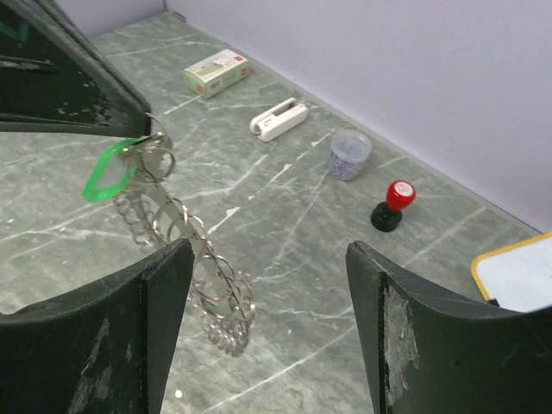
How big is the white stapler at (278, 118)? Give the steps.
Actual size ≈ 9.9 cm
Endpoints: (254, 133), (303, 105)
Size in the image = √((303 - 254)² + (133 - 105)²) = 56 px
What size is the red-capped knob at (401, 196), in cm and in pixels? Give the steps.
Actual size ≈ 3.8 cm
Endpoints: (401, 180), (401, 210)
Size in the image = 210 - 180 = 30 px
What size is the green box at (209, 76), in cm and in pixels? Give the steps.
Actual size ≈ 12.0 cm
Endpoints: (189, 87), (246, 59)
Size in the image = √((246 - 189)² + (87 - 59)²) = 64 px
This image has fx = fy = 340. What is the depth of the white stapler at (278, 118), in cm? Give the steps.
Distance from the camera = focal length · actual size / size in the image = 340 · 9.9 / 56 = 60.1 cm
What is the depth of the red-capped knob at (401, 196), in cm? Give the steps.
Distance from the camera = focal length · actual size / size in the image = 340 · 3.8 / 30 = 43.1 cm
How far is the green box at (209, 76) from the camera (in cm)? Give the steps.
Distance from the camera = focal length · actual size / size in the image = 340 · 12.0 / 64 = 63.8 cm
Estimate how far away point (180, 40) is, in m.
0.711
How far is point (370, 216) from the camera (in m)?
0.495
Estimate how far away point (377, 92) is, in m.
0.580
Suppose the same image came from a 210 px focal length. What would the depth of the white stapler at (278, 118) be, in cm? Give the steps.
Distance from the camera = focal length · actual size / size in the image = 210 · 9.9 / 56 = 37.1 cm
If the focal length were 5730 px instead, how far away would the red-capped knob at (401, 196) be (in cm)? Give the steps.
Distance from the camera = focal length · actual size / size in the image = 5730 · 3.8 / 30 = 725.8 cm
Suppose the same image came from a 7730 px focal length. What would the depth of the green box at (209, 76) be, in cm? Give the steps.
Distance from the camera = focal length · actual size / size in the image = 7730 · 12.0 / 64 = 1449.4 cm
